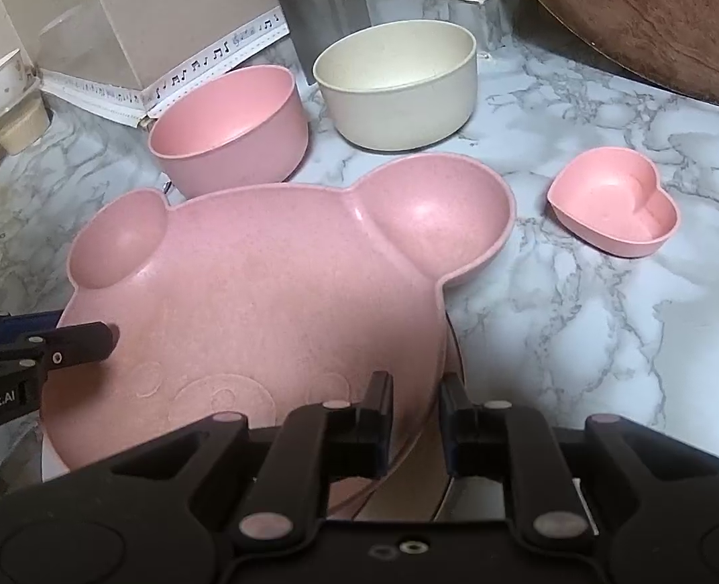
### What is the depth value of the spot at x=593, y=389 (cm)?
19.4 cm.

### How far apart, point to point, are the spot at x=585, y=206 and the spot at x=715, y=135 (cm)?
roughly 13.7 cm

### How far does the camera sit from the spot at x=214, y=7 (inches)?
Roughly 13.6 in from the viewpoint.

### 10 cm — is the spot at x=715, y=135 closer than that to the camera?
no

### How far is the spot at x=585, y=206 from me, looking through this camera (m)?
Around 0.249 m.

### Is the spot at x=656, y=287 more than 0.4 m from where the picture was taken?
no

